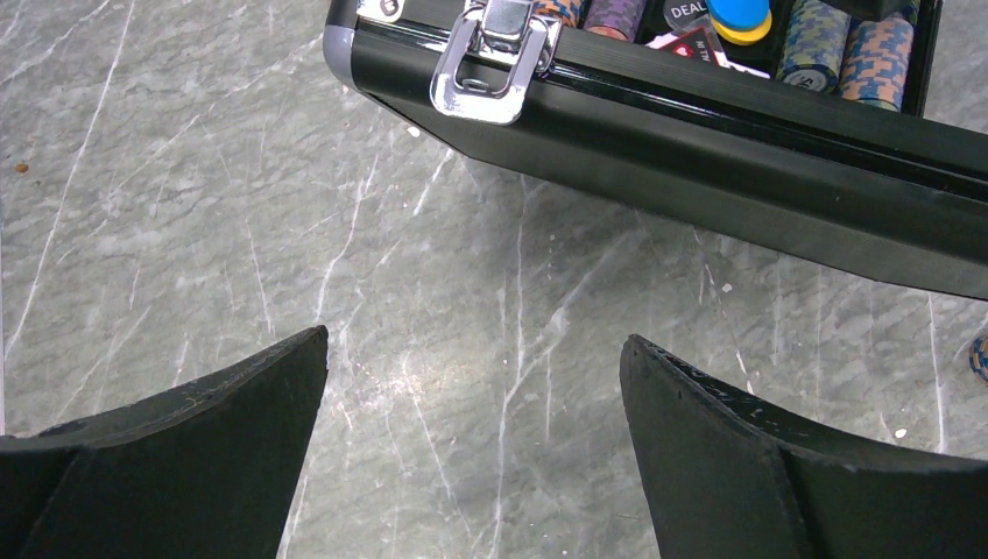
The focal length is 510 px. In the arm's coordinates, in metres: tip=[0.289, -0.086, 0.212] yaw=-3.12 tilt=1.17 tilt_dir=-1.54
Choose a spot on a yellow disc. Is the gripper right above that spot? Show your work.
Yellow disc: at (742, 37)
Where the gripper would land: (489, 391)
Error right in the image ~ 0.191 m
Error up in the image ~ 0.263 m
Image right, in the arm's axes = (cos(yaw), sin(yaw)) = (cos(-3.12), sin(-3.12)) = (-1.000, -0.022)
Image up, in the arm's axes = (-sin(yaw), cos(yaw)) = (0.022, -1.000)
Move = error right * image right + error up * image up = 0.191 * (-1.000, -0.022) + 0.263 * (0.022, -1.000) = (-0.185, -0.267) m
Goal = tip + move = (0.289, -0.086) + (-0.185, -0.267) = (0.104, -0.353) m
Distance to move = sqrt((-0.185)**2 + (-0.267)**2) = 0.325 m
Lined up (within 0.02 m)? 0.325 >= 0.02, so no
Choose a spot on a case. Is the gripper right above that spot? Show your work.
Case: at (825, 177)
Where the gripper would land: (489, 391)
Error right in the image ~ 0.100 m
Error up in the image ~ 0.044 m
Image right, in the arm's axes = (cos(yaw), sin(yaw)) = (cos(-3.12), sin(-3.12)) = (-1.000, -0.022)
Image up, in the arm's axes = (-sin(yaw), cos(yaw)) = (0.022, -1.000)
Move = error right * image right + error up * image up = 0.100 * (-1.000, -0.022) + 0.044 * (0.022, -1.000) = (-0.099, -0.046) m
Goal = tip + move = (0.289, -0.086) + (-0.099, -0.046) = (0.190, -0.132) m
Distance to move = sqrt((-0.099)**2 + (-0.046)**2) = 0.109 m
Lined up (within 0.02 m)? 0.109 >= 0.02, so no
